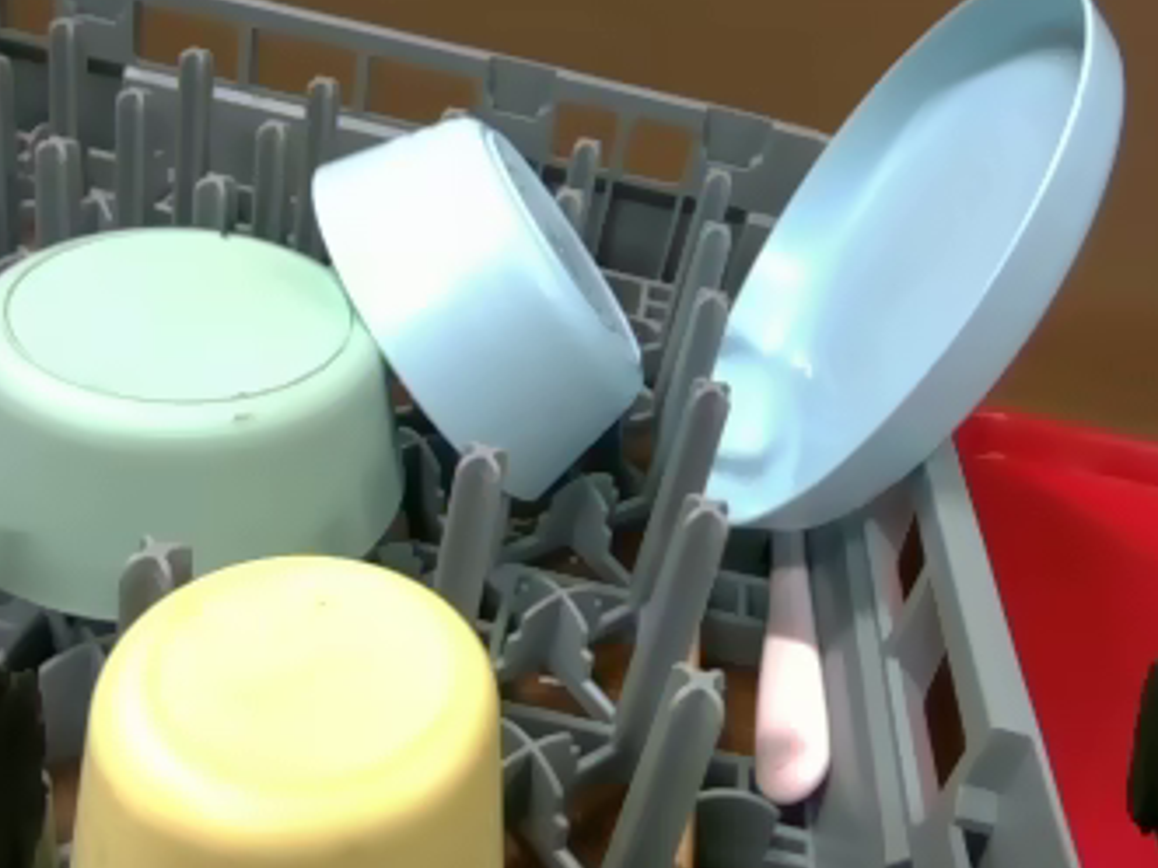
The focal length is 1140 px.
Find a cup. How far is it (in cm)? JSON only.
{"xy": [288, 757], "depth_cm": 14.9}
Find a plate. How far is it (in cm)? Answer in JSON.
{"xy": [928, 257], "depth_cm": 35.0}
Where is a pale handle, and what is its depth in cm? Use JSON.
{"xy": [795, 712], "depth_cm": 29.0}
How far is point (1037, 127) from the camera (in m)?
0.32
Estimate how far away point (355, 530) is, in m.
0.28
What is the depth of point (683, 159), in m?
0.49
